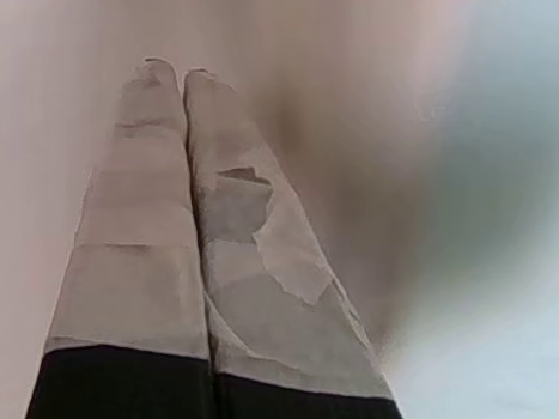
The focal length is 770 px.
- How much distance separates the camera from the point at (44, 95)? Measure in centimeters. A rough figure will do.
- 64 centimeters
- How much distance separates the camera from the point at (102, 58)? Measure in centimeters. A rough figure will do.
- 66 centimeters
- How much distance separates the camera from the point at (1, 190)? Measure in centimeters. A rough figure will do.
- 57 centimeters
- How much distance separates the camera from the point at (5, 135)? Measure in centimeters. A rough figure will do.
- 61 centimeters
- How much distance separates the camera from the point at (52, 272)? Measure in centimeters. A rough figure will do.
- 53 centimeters
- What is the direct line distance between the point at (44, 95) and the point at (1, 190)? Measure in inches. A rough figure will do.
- 4 inches
